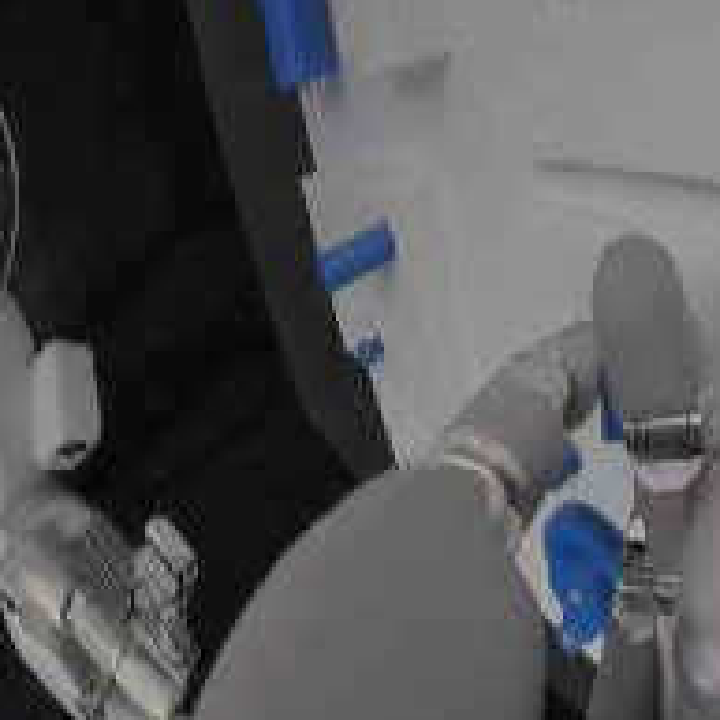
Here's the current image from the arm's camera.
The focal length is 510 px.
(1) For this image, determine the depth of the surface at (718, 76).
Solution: Estimated at 82 millimetres.
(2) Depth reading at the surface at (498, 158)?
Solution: I'd say 159 millimetres.
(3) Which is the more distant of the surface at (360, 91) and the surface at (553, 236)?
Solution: The surface at (360, 91) sits farther back.
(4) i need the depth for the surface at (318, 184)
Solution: The camera is 308 millimetres from the surface at (318, 184).
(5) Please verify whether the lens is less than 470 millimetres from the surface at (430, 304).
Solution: yes
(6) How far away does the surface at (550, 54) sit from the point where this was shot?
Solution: Somewhere near 123 millimetres.
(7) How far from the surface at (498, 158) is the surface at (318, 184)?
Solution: Around 167 millimetres, point to point.
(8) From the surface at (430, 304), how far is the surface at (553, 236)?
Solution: Approximately 90 millimetres.
